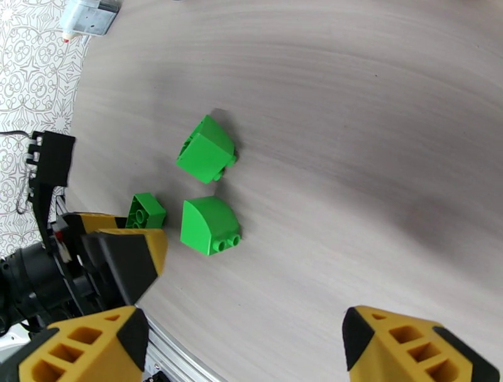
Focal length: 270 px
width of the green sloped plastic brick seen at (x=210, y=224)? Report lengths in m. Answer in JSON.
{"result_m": 0.041}
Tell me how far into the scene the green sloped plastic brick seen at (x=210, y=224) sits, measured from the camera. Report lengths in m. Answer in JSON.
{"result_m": 0.172}
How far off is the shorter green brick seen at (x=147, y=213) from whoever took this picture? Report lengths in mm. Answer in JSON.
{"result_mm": 231}
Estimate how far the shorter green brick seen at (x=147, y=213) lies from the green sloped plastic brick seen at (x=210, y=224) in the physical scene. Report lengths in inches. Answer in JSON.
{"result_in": 3.6}
